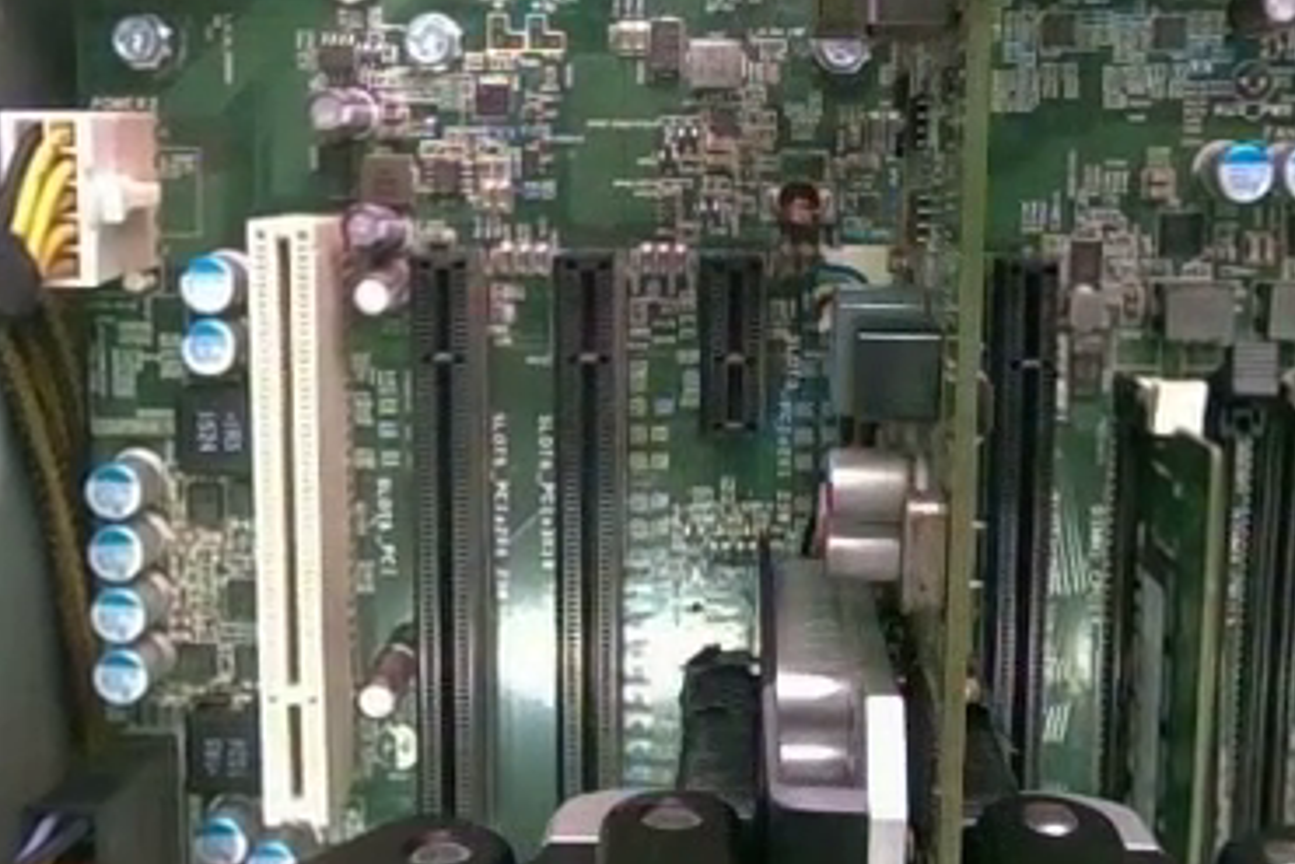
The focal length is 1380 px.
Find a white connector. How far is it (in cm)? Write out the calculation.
Position in the image: (106, 145)
Endpoints: (78, 110), (78, 288)
Size in pixels = 288 − 110 = 178 px
True size ≈ 2.3 cm
Distance from the camera = focal length × true size / size in pixels = 1380 × 2.3 / 178 = 17.8 cm
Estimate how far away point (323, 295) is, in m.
0.189
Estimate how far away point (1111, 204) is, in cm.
19.8
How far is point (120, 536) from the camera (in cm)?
19.4
